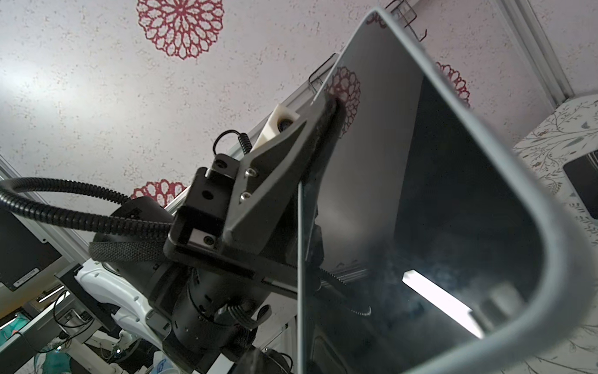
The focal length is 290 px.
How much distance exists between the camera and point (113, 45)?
0.611m

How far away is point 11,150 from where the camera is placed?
62.5cm

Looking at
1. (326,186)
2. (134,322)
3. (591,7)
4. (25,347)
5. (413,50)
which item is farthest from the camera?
(25,347)

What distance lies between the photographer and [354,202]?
9.3cm

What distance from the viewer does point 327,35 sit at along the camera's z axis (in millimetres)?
628

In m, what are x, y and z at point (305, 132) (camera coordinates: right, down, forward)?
(0.004, -0.024, 0.141)

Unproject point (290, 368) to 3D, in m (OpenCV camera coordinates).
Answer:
(-0.011, 0.235, 0.393)

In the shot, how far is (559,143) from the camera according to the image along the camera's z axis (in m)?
0.509

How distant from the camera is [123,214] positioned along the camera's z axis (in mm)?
223

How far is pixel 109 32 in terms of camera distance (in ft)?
1.994

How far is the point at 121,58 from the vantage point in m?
0.614

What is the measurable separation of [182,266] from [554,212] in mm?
227

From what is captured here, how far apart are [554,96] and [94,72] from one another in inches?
39.25

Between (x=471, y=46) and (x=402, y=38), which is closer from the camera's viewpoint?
(x=402, y=38)

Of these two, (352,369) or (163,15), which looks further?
(163,15)

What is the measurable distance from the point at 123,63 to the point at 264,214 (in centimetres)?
62.6

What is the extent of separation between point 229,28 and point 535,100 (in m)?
0.703

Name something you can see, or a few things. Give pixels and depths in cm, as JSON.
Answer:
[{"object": "light blue-grey phone case", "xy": [537, 201], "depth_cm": 4.2}]
